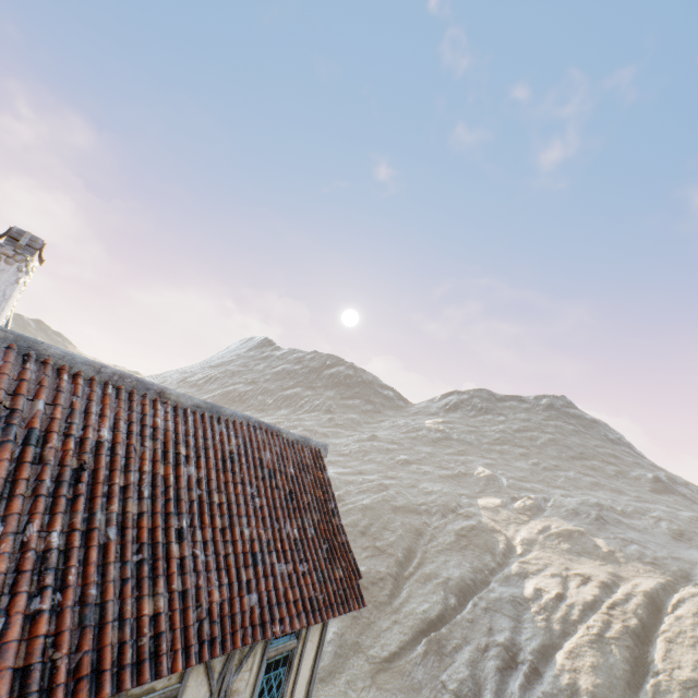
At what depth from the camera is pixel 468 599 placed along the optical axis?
28.6m

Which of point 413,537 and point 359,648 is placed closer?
point 359,648

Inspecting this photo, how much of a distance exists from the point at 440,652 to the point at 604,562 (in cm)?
2289

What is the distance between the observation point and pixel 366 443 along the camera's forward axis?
7006 centimetres

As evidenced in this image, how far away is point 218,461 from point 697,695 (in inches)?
1256

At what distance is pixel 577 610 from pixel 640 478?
2258 inches

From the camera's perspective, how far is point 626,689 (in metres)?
20.8

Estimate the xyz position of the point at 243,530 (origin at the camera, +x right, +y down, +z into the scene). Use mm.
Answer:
(-1793, 3093, 5945)

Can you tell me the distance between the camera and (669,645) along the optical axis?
23.5 m

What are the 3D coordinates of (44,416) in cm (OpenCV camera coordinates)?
(-381, 84, 437)

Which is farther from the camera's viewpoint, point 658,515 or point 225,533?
point 658,515

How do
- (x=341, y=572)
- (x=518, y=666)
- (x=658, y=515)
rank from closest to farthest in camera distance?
(x=341, y=572) → (x=518, y=666) → (x=658, y=515)

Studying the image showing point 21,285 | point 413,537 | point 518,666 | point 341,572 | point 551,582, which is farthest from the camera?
point 413,537

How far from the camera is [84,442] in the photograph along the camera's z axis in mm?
4582

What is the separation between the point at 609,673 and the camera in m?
21.6

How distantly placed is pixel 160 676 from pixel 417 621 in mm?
27992

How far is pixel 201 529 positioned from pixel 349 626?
25.7m

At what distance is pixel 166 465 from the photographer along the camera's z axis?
17.8ft

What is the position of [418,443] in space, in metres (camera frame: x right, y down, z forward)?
(14.55, 19.82, 73.31)

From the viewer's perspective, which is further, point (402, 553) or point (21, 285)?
point (402, 553)

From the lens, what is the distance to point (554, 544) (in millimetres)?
37594

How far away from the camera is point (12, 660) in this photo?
2.95m

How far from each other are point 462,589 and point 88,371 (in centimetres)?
3375
